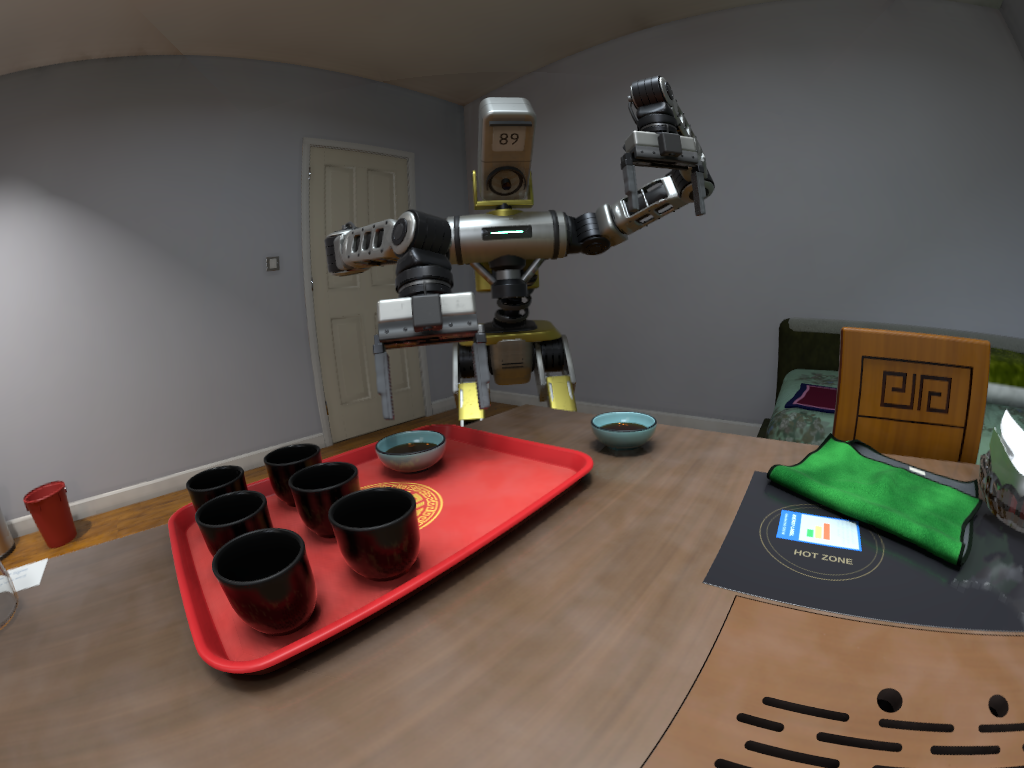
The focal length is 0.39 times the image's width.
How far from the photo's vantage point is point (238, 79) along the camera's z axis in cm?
154.1

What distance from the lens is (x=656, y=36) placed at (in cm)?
172.6

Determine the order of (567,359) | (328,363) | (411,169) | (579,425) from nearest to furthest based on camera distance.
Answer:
(579,425) < (567,359) < (328,363) < (411,169)

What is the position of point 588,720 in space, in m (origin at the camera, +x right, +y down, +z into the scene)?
(0.035, 0.154, 0.134)

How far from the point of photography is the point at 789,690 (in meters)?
0.119

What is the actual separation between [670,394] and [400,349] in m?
1.862

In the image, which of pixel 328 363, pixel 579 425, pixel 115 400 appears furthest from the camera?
pixel 328 363

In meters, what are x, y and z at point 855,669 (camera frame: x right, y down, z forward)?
(0.179, 0.149, 0.112)

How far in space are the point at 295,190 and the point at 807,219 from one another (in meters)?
2.945

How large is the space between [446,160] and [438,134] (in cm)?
24.2

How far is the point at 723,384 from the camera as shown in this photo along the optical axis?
2.048 meters

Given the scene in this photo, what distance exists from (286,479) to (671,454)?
416 millimetres

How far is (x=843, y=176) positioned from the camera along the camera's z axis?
1.324 metres

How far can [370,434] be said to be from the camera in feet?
8.564

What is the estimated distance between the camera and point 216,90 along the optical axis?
1.461 metres

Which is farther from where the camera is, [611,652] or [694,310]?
[694,310]

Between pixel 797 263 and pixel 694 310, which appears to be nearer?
pixel 797 263

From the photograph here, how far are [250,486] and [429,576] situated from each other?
10.47 inches

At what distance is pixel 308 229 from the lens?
2136mm

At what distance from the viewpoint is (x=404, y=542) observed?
0.778ft

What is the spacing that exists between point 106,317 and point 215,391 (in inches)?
31.46

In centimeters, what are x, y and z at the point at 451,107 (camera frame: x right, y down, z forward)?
(-52.0, -237.5, 281.7)

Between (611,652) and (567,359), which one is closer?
(611,652)
